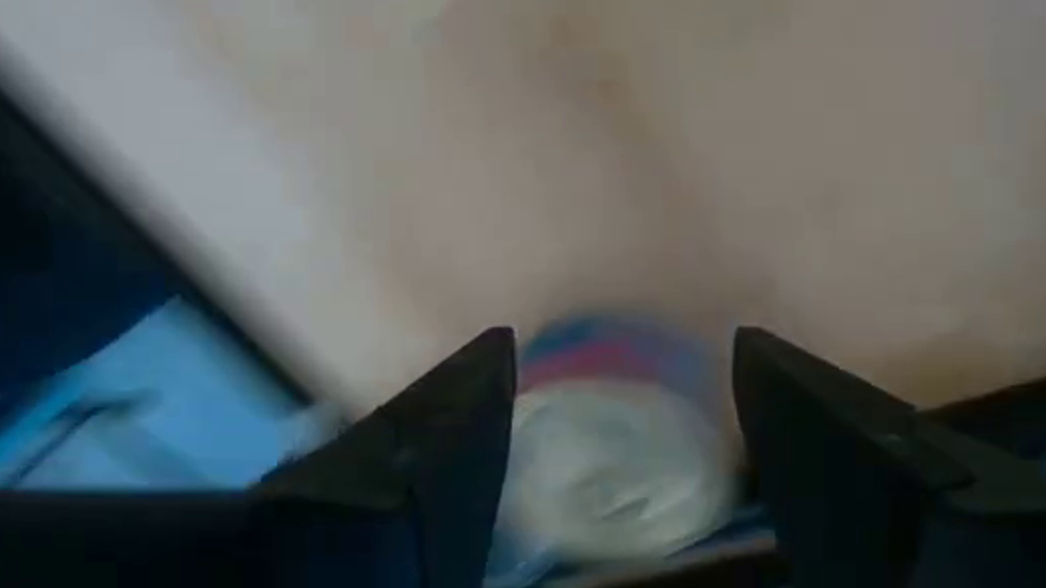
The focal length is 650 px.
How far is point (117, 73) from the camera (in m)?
0.216
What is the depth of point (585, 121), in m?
0.199
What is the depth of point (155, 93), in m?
0.218
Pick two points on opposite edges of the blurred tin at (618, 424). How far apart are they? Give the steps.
True size ≈ 9.1 cm
Edge pixels: (618, 318), (618, 558)
Size in the image = 558 - 318 = 240 px
